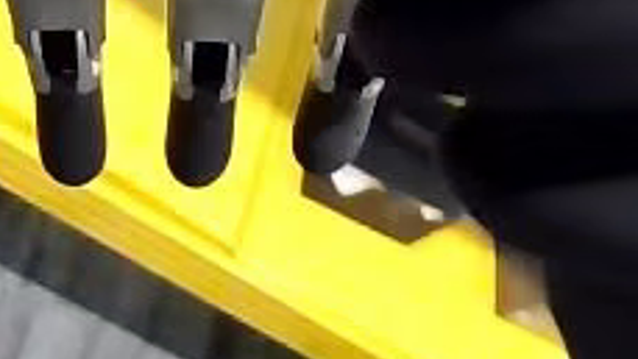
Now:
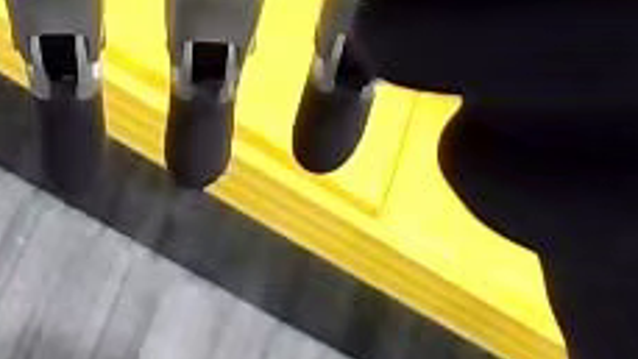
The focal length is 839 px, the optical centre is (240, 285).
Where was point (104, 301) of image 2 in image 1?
out of view
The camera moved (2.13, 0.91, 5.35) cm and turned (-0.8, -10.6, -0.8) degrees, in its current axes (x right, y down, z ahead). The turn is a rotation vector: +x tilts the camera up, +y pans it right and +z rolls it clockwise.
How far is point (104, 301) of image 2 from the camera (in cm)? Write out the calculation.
In image 1: out of view, so can't triangulate
Depth ~ 64.0 cm
